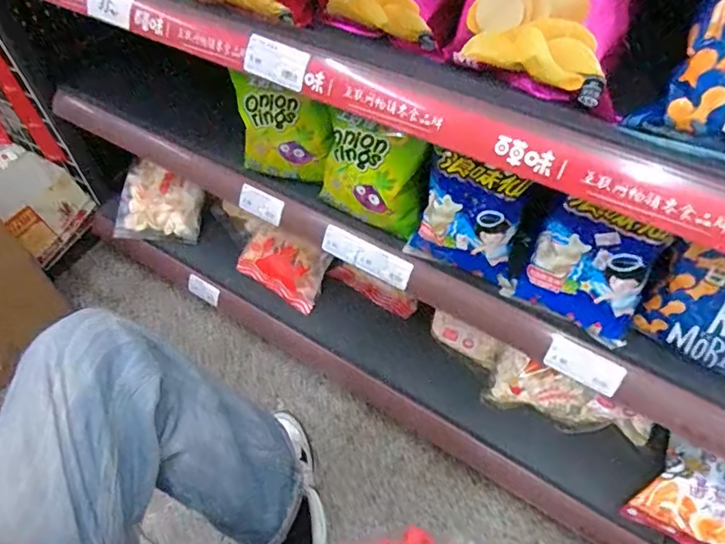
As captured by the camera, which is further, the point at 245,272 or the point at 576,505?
the point at 245,272

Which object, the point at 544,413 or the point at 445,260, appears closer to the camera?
the point at 445,260

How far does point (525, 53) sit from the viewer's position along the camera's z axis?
40.9 cm

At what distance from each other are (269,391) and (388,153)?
2.011 ft

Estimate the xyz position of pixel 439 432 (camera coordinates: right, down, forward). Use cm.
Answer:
(13.0, 27.3, 88.9)

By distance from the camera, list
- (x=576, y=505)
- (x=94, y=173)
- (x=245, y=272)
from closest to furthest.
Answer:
(x=576, y=505)
(x=245, y=272)
(x=94, y=173)

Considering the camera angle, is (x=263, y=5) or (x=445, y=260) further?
(x=445, y=260)

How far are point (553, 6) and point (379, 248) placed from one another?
0.38m

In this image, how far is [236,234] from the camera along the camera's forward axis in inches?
44.10

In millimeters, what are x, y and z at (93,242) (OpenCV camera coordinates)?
(-673, -73, 1251)

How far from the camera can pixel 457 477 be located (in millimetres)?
907

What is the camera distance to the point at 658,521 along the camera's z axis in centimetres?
70.8

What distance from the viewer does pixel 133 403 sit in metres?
0.52

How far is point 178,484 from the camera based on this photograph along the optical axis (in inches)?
23.56

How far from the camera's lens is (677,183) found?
391mm

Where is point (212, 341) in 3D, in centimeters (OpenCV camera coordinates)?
(-33.2, 15.3, 112.7)

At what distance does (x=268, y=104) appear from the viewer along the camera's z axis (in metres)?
0.67

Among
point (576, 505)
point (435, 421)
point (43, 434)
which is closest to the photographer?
point (43, 434)

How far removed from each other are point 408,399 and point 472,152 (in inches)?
21.24

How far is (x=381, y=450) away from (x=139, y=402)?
534 mm

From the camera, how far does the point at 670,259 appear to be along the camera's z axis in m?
0.51

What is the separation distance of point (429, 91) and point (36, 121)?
3.377 ft

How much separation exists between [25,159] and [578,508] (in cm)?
137.9
